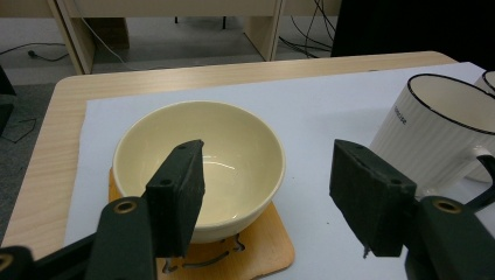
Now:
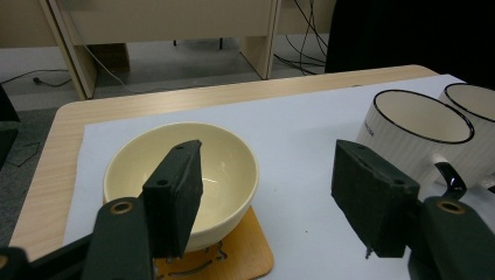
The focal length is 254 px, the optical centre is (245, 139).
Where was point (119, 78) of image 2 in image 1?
[118, 55]
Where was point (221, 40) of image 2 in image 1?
[224, 19]
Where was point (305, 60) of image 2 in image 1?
[310, 43]
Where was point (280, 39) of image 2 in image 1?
[286, 20]
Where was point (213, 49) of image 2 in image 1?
[215, 28]
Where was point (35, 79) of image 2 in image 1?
[30, 53]
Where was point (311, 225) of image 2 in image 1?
[332, 217]
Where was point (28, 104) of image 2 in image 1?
[23, 78]
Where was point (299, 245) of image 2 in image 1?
[320, 237]
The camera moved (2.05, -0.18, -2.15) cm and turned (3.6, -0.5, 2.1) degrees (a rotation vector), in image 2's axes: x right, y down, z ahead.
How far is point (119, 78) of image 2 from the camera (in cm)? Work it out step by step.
In image 1: (118, 55)
Lens distortion: small
Without the rotation = (118, 55) rotated by (-3.6, 0.5, -2.1) degrees = (120, 77)
Shift in x = 120 - 119 = 1 px, too small to triangulate
Depth: about 176.7 cm
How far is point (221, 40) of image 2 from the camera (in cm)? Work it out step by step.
In image 1: (224, 19)
Lens distortion: small
Without the rotation = (224, 19) rotated by (-3.6, 0.5, -2.1) degrees = (223, 39)
Shift in x = 223 - 221 = 2 px, too small to triangulate
Depth: about 238.2 cm
